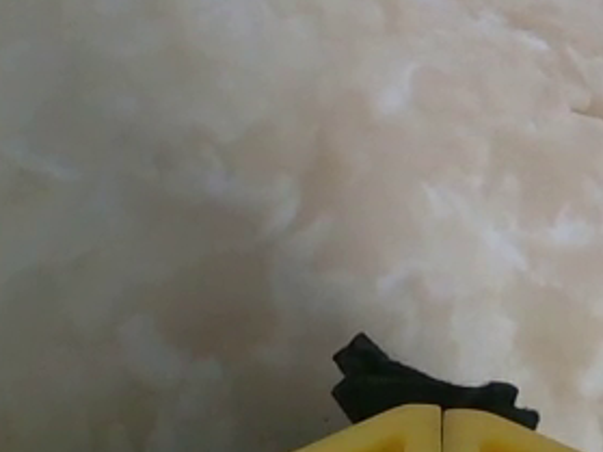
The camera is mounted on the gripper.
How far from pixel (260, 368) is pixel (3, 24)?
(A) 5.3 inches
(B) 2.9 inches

(A)

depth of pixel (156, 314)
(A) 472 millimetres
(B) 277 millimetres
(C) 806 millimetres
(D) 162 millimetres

(B)

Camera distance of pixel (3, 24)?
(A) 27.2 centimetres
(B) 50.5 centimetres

(A)

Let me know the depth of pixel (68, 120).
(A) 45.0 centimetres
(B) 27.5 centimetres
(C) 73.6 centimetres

(B)

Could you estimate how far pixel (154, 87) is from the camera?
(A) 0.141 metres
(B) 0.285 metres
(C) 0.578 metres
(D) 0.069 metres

(B)

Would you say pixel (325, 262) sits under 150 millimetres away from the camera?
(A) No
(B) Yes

(A)

